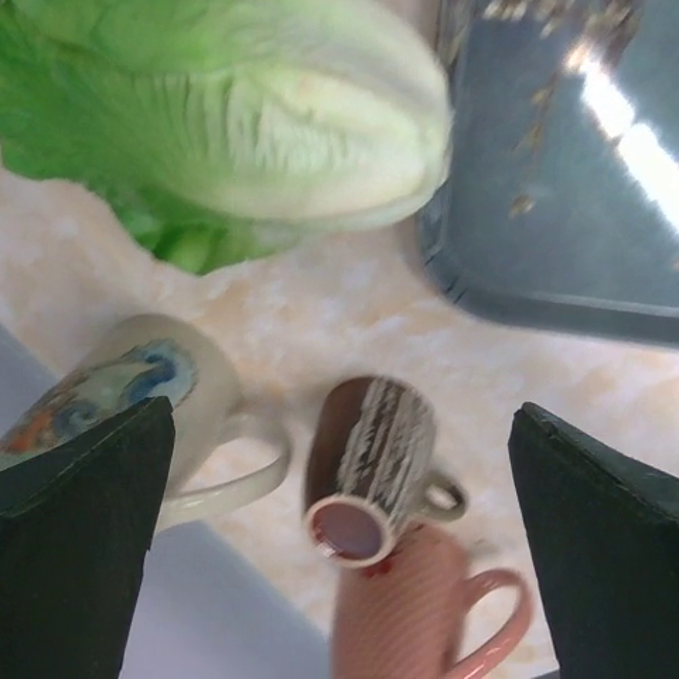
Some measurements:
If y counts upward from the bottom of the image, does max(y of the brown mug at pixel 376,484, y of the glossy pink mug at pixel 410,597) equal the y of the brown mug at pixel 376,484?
Yes
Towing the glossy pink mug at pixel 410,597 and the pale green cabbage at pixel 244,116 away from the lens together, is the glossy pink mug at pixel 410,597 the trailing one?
No
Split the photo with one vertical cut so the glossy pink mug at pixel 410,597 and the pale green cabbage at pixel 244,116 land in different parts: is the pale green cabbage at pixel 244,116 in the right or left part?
Left
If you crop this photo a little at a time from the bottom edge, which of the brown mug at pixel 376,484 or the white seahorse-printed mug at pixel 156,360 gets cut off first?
The brown mug
